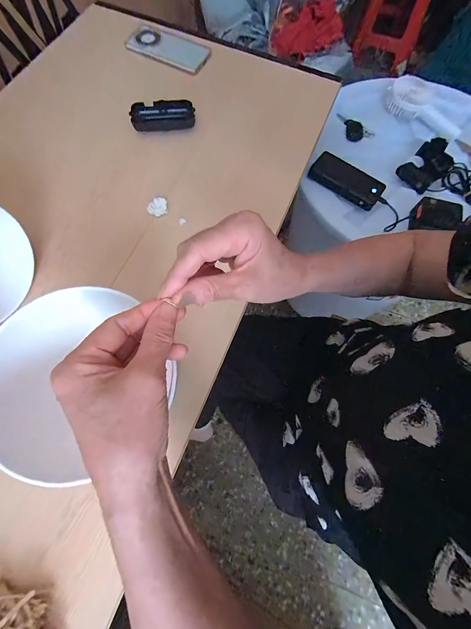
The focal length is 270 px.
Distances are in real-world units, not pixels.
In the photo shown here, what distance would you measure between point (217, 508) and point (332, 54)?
1.656m

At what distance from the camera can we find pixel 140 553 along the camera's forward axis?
155mm

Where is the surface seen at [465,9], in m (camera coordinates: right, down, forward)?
(1.330, -1.761, 1.545)

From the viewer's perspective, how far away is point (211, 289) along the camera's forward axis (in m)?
0.213

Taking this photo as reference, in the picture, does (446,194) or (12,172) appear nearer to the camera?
(12,172)

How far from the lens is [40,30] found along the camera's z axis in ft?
1.950

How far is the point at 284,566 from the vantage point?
35.50 inches

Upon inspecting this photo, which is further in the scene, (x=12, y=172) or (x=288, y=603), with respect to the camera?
(x=288, y=603)

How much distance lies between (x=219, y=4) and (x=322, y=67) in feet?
1.380

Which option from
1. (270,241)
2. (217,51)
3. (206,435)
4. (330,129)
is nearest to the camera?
(270,241)

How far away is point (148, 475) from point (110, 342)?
9.1cm

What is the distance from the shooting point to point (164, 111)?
486 millimetres

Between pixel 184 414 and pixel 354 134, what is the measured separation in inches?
29.44

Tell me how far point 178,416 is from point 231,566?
0.880 m

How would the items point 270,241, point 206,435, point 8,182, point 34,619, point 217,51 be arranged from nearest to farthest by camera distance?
1. point 270,241
2. point 34,619
3. point 8,182
4. point 217,51
5. point 206,435

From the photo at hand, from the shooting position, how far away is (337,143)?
637 mm

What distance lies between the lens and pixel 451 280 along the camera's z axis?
285 millimetres

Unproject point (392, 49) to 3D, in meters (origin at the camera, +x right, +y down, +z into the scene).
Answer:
(1.052, -1.771, 1.791)

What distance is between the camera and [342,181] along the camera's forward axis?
1.905 feet

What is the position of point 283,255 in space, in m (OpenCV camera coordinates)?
(0.041, -0.049, 0.225)

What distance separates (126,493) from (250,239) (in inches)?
7.36

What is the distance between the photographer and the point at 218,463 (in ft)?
3.225

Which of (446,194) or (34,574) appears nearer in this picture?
(34,574)
